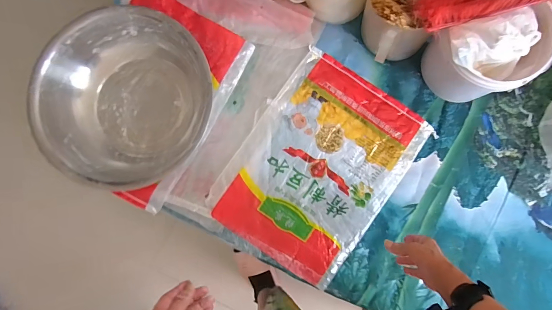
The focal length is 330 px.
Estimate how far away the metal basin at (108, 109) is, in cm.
72.9
